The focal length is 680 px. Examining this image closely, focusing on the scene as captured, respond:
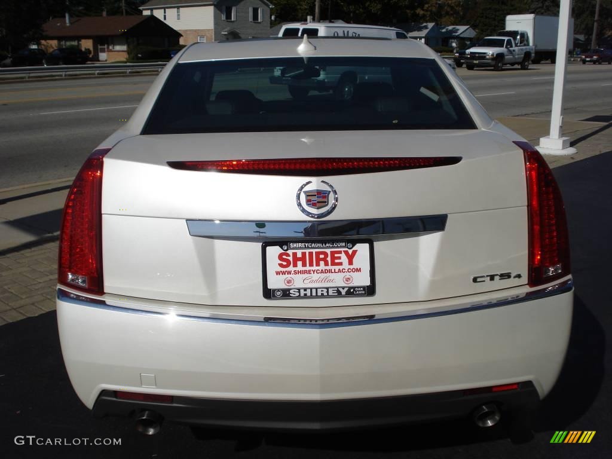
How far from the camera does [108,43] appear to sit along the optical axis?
245ft

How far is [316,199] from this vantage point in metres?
2.32

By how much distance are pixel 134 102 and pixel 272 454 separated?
1695 cm

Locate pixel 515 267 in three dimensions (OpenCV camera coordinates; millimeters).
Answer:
(771, 140, 2500)

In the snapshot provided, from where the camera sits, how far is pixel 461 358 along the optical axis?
2.41 meters

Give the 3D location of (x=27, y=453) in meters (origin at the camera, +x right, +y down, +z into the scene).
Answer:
(-1.24, 1.00, 3.03)

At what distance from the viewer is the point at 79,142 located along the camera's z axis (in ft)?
39.5

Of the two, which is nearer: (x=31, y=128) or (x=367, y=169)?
(x=367, y=169)

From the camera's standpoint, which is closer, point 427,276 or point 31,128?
point 427,276

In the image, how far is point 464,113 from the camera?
3111 mm

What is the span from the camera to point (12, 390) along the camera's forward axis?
141 inches

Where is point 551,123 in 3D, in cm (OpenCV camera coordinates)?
(398, -172, 1102)

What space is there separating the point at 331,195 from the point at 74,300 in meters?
1.02

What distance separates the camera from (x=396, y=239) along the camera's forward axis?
240 centimetres

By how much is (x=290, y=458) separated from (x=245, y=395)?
27.7 inches

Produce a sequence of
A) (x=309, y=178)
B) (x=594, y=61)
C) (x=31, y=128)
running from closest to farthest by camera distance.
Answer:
(x=309, y=178) < (x=31, y=128) < (x=594, y=61)

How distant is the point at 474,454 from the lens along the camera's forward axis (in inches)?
117

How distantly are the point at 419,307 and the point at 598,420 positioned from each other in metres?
1.47

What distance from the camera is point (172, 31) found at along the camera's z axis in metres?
69.4

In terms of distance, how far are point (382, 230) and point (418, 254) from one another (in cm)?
16

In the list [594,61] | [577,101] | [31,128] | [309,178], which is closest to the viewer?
[309,178]

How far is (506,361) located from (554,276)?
1.25 feet

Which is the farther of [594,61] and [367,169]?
[594,61]
